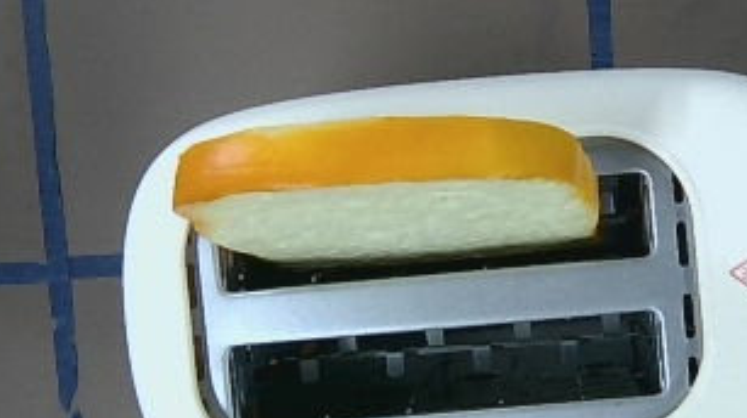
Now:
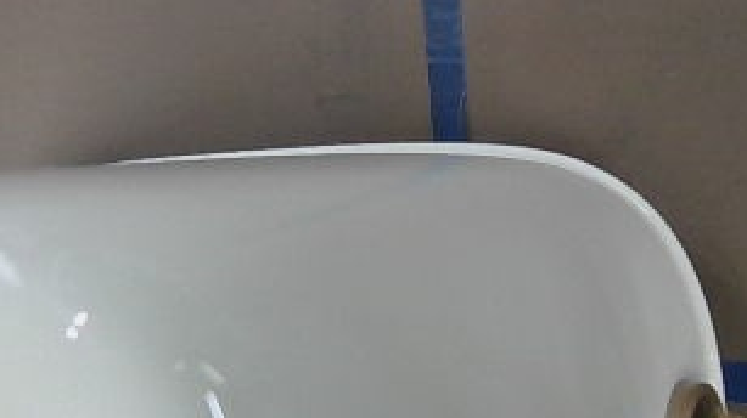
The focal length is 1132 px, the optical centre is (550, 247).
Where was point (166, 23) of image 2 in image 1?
[410, 38]
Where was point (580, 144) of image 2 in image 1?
hidden
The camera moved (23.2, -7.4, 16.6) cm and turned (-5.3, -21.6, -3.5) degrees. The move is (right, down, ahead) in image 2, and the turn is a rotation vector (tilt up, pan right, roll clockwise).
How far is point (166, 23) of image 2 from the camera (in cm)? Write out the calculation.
Match in image 1: (410, 38)
Lens distortion: small
Without the rotation = (410, 38) rotated by (5.3, 21.6, 3.5) degrees = (863, -76)
Disparity in x = 863 - 166 = 697 px
Pixels from centre = 863 - 550 = 313 px
Depth = (focal length * move right - pixels from centre * move ahead) / disparity = (1132 * 23.2 - 313 * 16.6) / 697 = (26262.4 - 5195.8) / 697 = 21066.6 / 697 = 30.2 cm
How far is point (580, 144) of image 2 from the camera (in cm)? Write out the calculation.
Match in image 1: hidden, so can't triangulate
Depth by eye ≈ 26.5 cm
